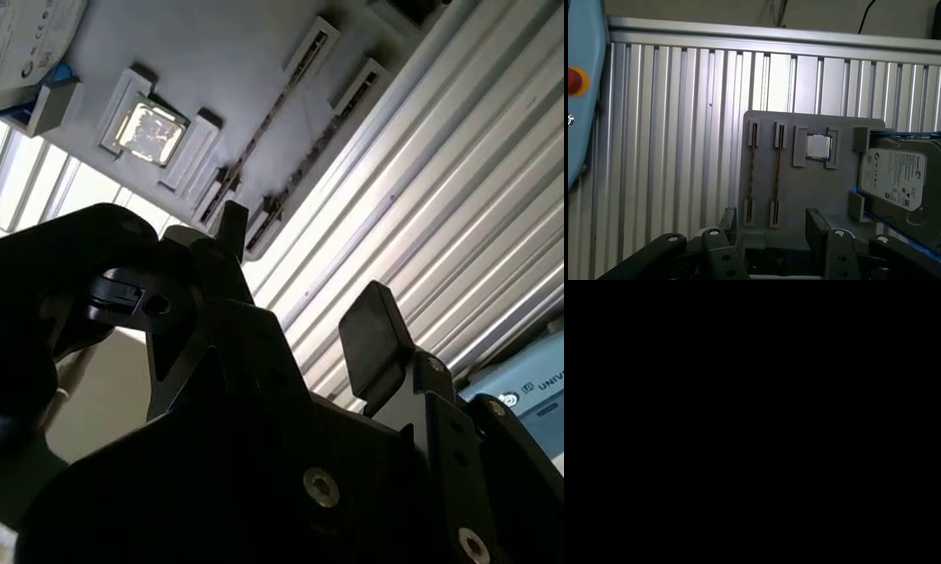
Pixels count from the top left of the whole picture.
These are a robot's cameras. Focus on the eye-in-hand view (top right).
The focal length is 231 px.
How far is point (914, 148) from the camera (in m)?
0.23
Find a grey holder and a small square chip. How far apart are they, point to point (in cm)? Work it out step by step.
Grey holder: at (792, 193), depth ≈ 33.1 cm
Small square chip: at (820, 146), depth ≈ 32.2 cm
Difference in the image plane ≈ 7.6 cm
Depth difference = 33.1 - 32.2 = 0.9 cm
Straight-line distance = sqrt(difference in the image plane^2 + depth difference^2) = sqrt(7.6^2 + 0.9^2) = 7.7 cm
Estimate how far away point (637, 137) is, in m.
0.33
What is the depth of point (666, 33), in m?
0.33
